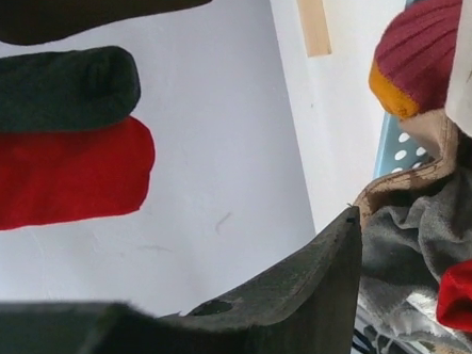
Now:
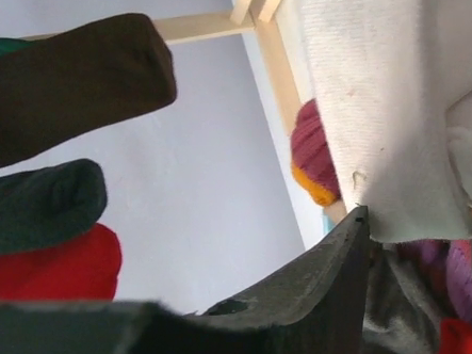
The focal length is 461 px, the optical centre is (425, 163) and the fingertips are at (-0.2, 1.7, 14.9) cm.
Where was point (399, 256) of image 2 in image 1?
out of view
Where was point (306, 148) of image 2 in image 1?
[398, 54]
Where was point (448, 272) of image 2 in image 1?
out of view
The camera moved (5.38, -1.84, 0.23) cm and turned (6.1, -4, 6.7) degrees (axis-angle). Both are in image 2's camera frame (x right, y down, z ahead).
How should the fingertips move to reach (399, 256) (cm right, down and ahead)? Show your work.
Match in image 1: out of view, so can't triangulate
Estimated depth ≈ 21.5 cm
Right of the camera = (x - centre x) * depth / focal length = (399 - 425) * 21.5 / 461 = -1.2 cm
Down from the camera = (y - centre y) * depth / focal length = (256 - 163) * 21.5 / 461 = 4.3 cm
From the fingertips = (right, down, depth) - fingertips = (-1.2, 4.3, 21.5) - (-0.2, 1.7, 14.9) = (-1.0, 2.6, 6.6) cm
Between the fingers? no
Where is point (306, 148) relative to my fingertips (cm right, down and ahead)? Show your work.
Match in image 1: (398, 54)
Lens distortion: small
Without the rotation = (398, 54) rotated by (-6.1, 4, -6.7) degrees = (421, 107)
Disparity in x = 421 - 306 = 115 px
Pixels from centre = 421 - 425 = -4 px
Depth = (focal length * move right - pixels from centre * move ahead) / disparity = (461 * 5.38 - (-4) * 0.23) / 115 = (2480.18 - (-0.92)) / 115 = 2481.1 / 115 = 21.6 cm
Right of the camera = (x - centre x) * depth / focal length = (306 - 425) * 21.6 / 461 = -5.6 cm
Down from the camera = (y - centre y) * depth / focal length = (148 - 163) * 21.6 / 461 = -0.7 cm
From the fingertips = (right, down, depth) - fingertips = (-5.6, -0.7, 21.6) - (-0.2, 1.7, 14.9) = (-5.4, -2.4, 6.7) cm
Between the fingers? no
